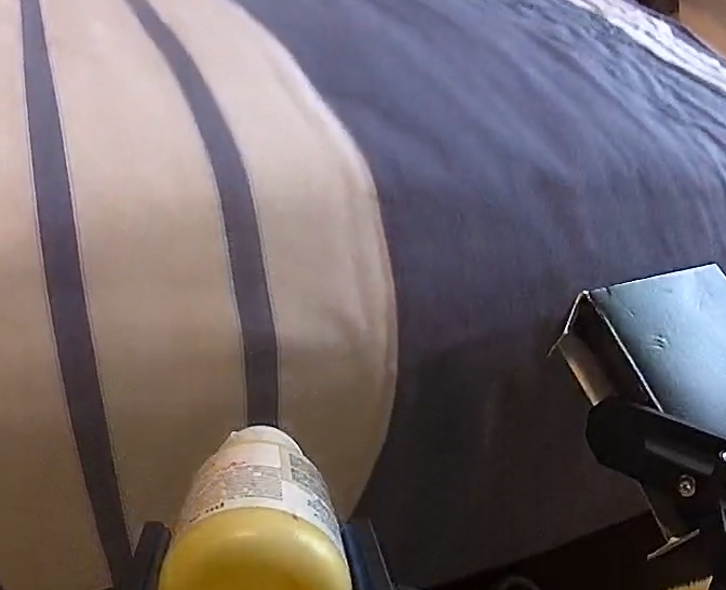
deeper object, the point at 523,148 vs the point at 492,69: the point at 492,69
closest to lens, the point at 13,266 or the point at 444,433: the point at 13,266
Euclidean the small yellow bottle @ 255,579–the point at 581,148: 250 millimetres
